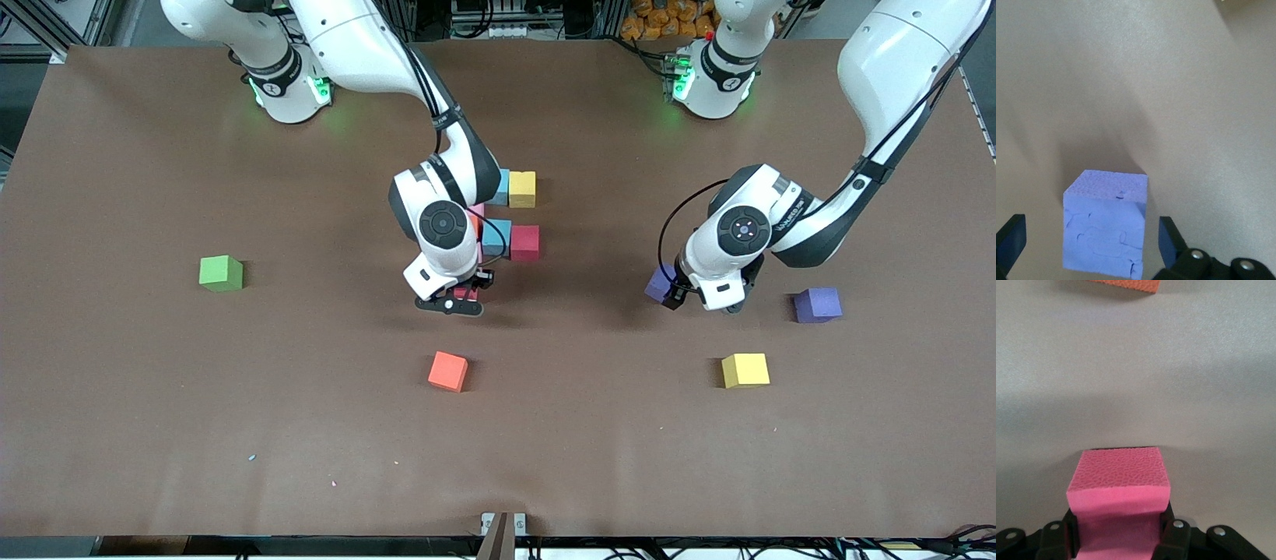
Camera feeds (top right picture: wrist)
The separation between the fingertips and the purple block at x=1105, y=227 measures 1 centimetre.
